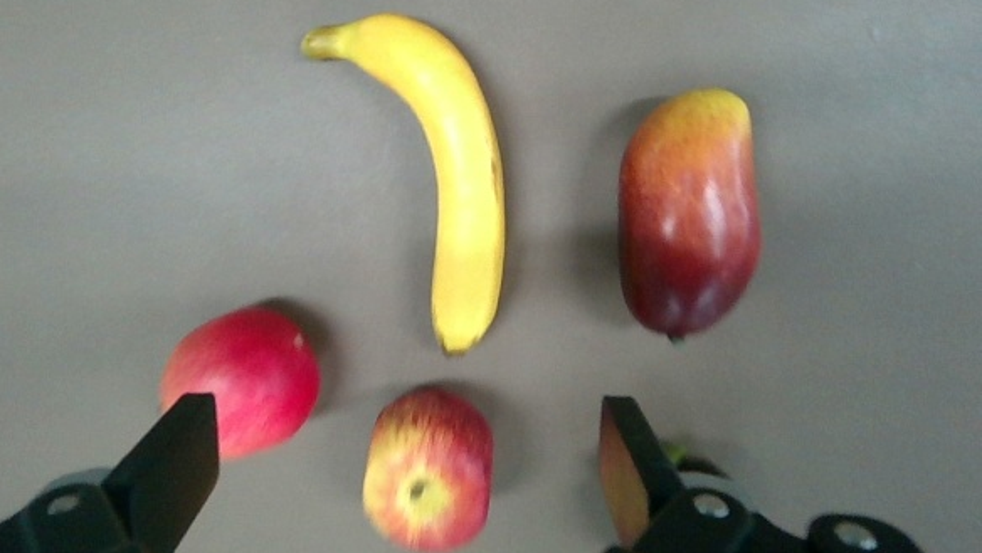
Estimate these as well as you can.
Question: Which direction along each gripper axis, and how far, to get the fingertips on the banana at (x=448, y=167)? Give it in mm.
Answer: The TCP reaches the banana at (x=448, y=167) after a tool-frame translation of 9 millimeters to the right, 56 millimeters up and 165 millimeters forward.

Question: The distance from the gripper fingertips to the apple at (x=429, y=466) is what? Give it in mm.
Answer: Distance is 166 millimeters.

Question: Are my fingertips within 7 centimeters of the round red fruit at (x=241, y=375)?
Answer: no

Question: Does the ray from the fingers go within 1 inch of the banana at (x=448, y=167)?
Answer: no

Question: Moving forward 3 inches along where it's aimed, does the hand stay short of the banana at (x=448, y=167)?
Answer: yes

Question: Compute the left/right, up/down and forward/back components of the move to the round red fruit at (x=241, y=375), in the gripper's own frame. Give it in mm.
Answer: Go 91 millimeters to the left, 44 millimeters down and 148 millimeters forward.

